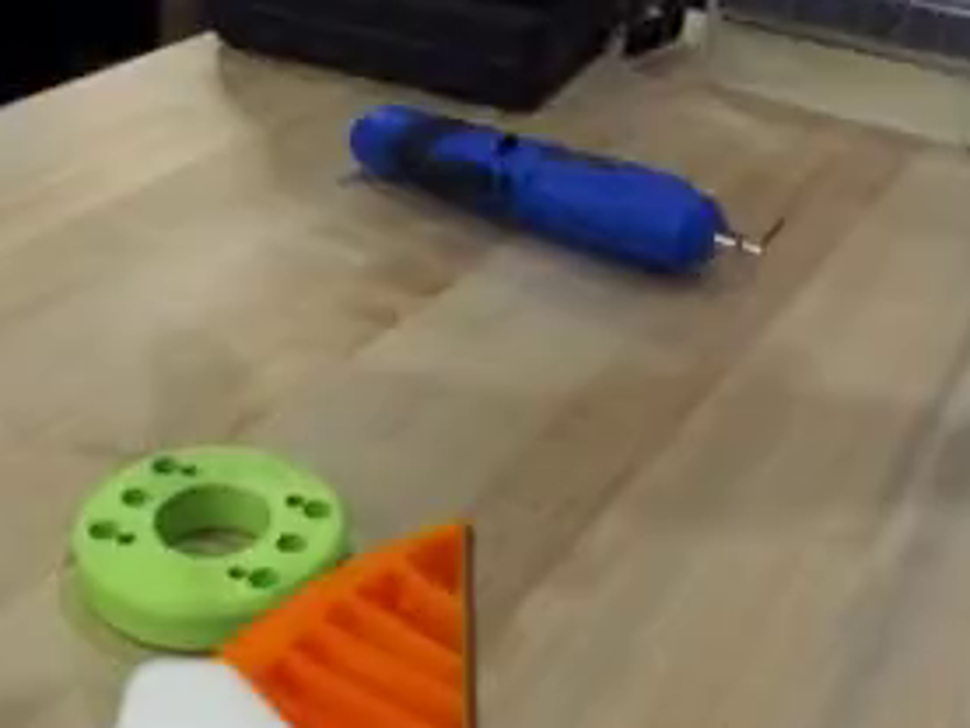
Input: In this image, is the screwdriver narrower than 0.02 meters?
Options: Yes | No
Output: No
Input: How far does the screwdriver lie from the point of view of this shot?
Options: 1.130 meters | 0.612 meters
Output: 0.612 meters
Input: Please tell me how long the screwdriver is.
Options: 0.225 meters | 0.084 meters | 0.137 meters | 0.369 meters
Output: 0.225 meters
